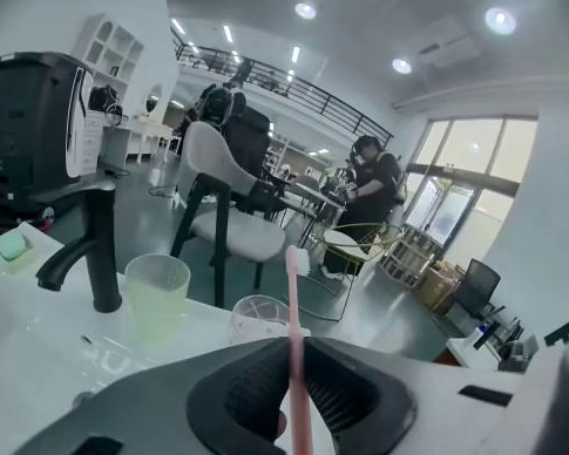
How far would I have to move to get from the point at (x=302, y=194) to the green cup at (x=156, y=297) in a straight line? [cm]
151.3 centimeters
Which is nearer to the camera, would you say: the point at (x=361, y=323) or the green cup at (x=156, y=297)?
The green cup at (x=156, y=297)
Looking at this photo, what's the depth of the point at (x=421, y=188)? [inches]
168.8 inches
